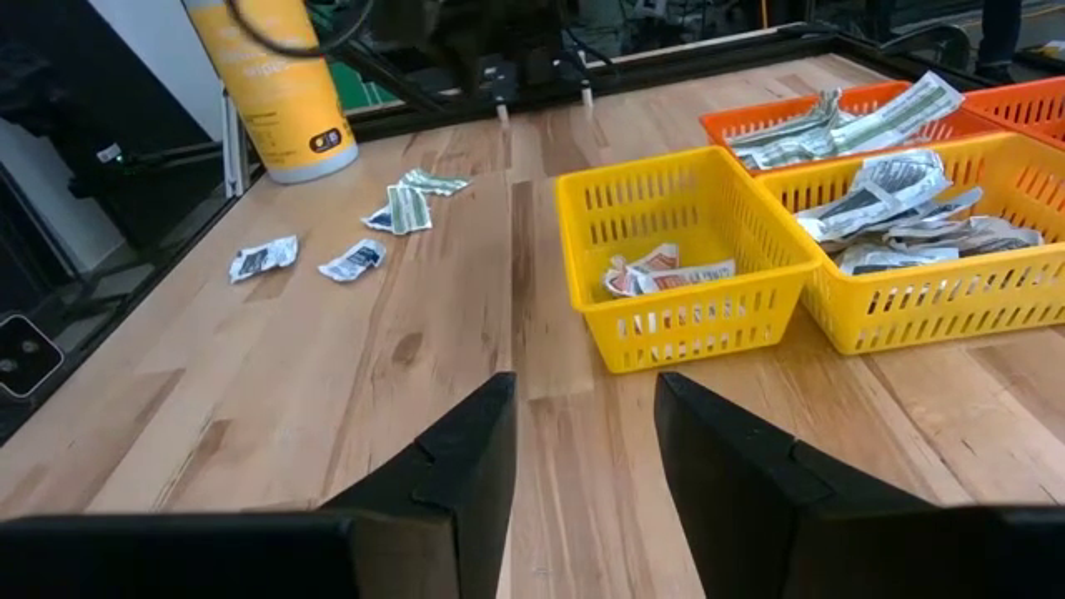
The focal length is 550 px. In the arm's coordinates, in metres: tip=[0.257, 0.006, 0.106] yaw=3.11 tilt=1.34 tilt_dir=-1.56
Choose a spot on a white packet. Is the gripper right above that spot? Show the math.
White packet: pixel (268, 257)
Spot straight below the gripper: below the picture
Offset right in the picture ≈ -0.267 m
Offset up in the picture ≈ 0.325 m
Picture right, in the arm's axes = (cos(yaw), sin(yaw)) = (cos(3.11), sin(3.11)) = (-1.000, 0.032)
Picture up, in the arm's axes = (-sin(yaw), cos(yaw)) = (-0.032, -1.000)
Move = offset right × picture right + offset up × picture up = -0.267 × (-1.000, 0.032) + 0.325 × (-0.032, -1.000) = (0.257, -0.334) m
New position = tip + move = (0.257, 0.006) + (0.257, -0.334) = (0.514, -0.328) m
Length of the move = √(0.257² + (-0.334)²) = 0.421 m
Lined up (within 0.02 m)? 0.421 ≥ 0.02, so no
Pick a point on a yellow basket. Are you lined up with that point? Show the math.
Yellow basket: pixel (683, 198)
Spot straight below the gripper: below the picture
Offset right in the picture ≈ 0.071 m
Offset up in the picture ≈ 0.265 m
Picture right, in the arm's axes = (cos(yaw), sin(yaw)) = (cos(3.11), sin(3.11)) = (-1.000, 0.032)
Picture up, in the arm's axes = (-sin(yaw), cos(yaw)) = (-0.032, -1.000)
Move = offset right × picture right + offset up × picture up = 0.071 × (-1.000, 0.032) + 0.265 × (-0.032, -1.000) = (-0.079, -0.263) m
New position = tip + move = (0.257, 0.006) + (-0.079, -0.263) = (0.178, -0.257) m
Length of the move = √((-0.079)² + (-0.263)²) = 0.275 m
Lined up (within 0.02 m)? 0.275 ≥ 0.02, so no
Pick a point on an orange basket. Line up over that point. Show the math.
Orange basket: pixel (749, 118)
Spot straight below the gripper: below the picture
Offset right in the picture ≈ 0.136 m
Offset up in the picture ≈ 0.335 m
Picture right, in the arm's axes = (cos(yaw), sin(yaw)) = (cos(3.11), sin(3.11)) = (-1.000, 0.032)
Picture up, in the arm's axes = (-sin(yaw), cos(yaw)) = (-0.032, -1.000)
Move = offset right × picture right + offset up × picture up = 0.136 × (-1.000, 0.032) + 0.335 × (-0.032, -1.000) = (-0.147, -0.331) m
New position = tip + move = (0.257, 0.006) + (-0.147, -0.331) = (0.110, -0.325) m
Length of the move = √((-0.147)² + (-0.331)²) = 0.362 m
Already lined up (within 0.02 m)? 0.362 ≥ 0.02, so no
